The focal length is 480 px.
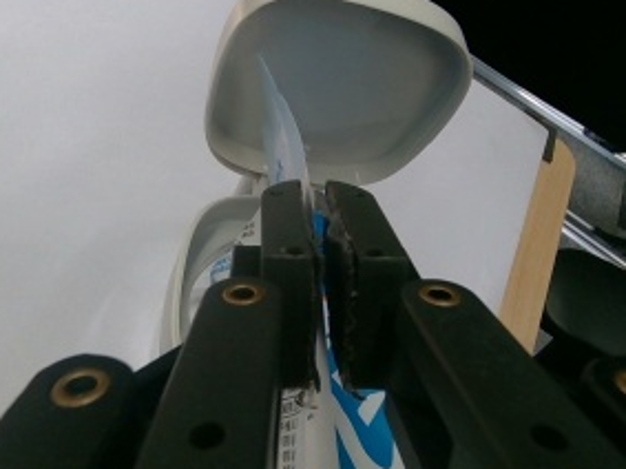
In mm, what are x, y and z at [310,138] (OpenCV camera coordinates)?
(-1, -34, 169)

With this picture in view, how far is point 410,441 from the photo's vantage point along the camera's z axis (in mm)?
76

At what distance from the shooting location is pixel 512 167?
39.5 cm

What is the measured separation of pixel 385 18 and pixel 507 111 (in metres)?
0.333

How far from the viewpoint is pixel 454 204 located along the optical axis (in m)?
0.355

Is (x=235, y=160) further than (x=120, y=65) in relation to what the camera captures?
No

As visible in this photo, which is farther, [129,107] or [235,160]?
[129,107]

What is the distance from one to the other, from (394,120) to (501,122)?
28.4 centimetres

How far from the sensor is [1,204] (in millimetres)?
240

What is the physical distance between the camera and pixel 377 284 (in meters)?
0.085

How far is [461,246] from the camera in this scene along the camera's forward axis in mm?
341

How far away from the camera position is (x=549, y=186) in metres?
0.425

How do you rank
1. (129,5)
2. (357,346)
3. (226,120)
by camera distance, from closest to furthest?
(357,346) → (226,120) → (129,5)

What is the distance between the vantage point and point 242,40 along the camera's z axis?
0.429 ft

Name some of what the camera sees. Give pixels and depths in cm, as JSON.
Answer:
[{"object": "open lid", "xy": [343, 67], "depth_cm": 14.3}]

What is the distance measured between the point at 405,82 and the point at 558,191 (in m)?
0.333

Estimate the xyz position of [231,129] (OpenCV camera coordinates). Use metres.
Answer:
(-0.028, -0.036, 0.162)

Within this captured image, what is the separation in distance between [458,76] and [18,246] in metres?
0.220
